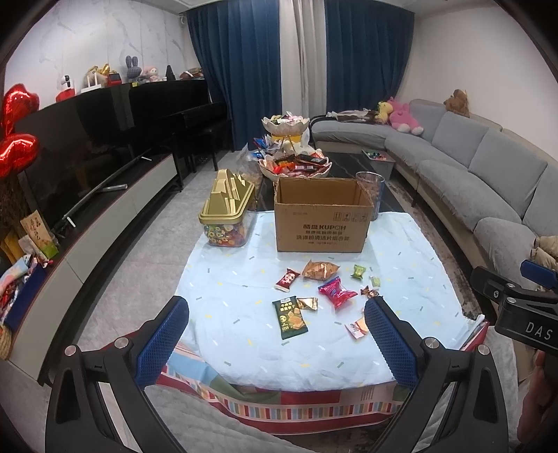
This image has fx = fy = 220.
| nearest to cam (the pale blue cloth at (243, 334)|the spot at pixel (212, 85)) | The pale blue cloth at (243, 334) |
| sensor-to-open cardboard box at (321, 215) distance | 48.1cm |
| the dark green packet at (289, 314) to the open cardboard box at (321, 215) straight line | 22.8cm |
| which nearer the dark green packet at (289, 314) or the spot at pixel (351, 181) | The dark green packet at (289, 314) |
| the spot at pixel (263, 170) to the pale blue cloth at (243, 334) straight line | 57.1cm |
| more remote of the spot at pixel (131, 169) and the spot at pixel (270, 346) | The spot at pixel (131, 169) |
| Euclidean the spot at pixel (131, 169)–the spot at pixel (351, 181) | 168.5cm |
